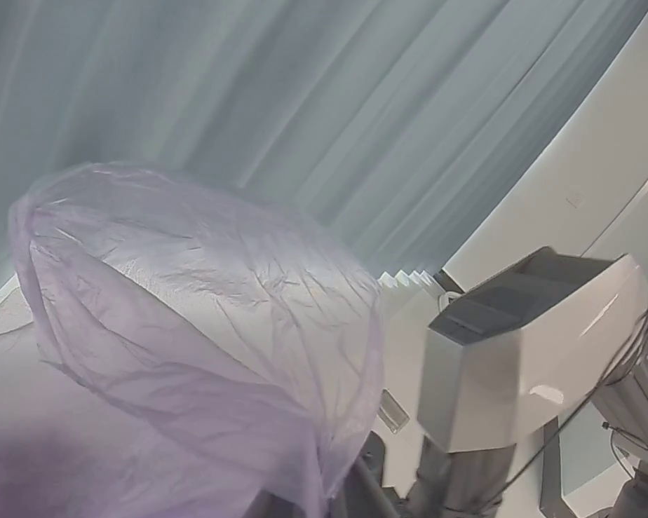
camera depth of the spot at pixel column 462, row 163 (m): 1.21
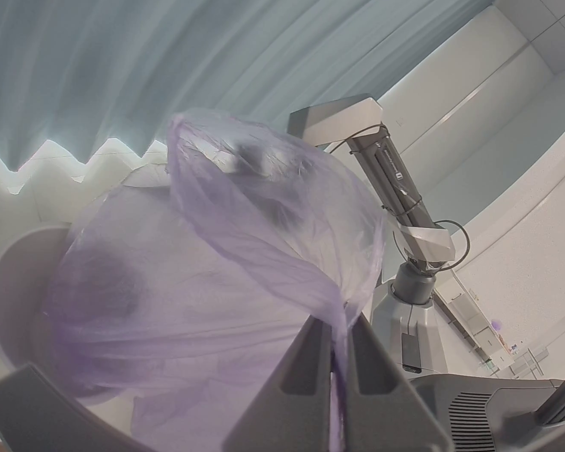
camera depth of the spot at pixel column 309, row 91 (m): 1.00
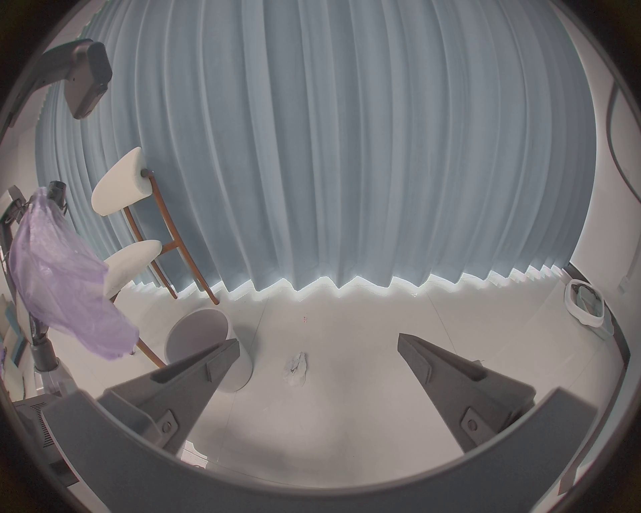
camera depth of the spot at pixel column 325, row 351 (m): 0.64
